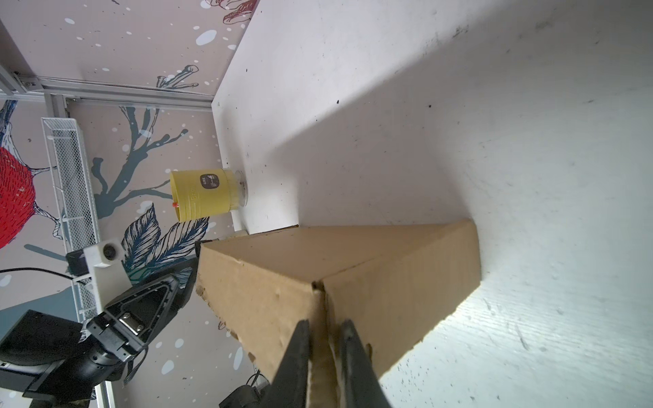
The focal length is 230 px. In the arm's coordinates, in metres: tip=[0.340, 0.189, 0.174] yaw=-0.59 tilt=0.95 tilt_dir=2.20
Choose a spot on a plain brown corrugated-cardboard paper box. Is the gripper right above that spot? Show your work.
Plain brown corrugated-cardboard paper box: at (388, 276)
Where the gripper would land: (366, 306)
Offset right in the picture ≈ 0.002 m
Offset up in the picture ≈ 0.010 m
Picture right, in the arm's axes = (cos(yaw), sin(yaw)) = (cos(-0.59), sin(-0.59)) = (0.831, -0.556)
Picture up, in the arm's axes = (-sin(yaw), cos(yaw)) = (0.556, 0.831)
Move = offset right × picture right + offset up × picture up = 0.002 × (0.831, -0.556) + 0.010 × (0.556, 0.831) = (0.007, 0.007) m
Goal = tip + move = (0.340, 0.189) + (0.007, 0.007) = (0.347, 0.196) m
Distance to move = √(0.007² + 0.007²) = 0.010 m
Lined up (within 0.02 m)? 0.010 < 0.02, so yes
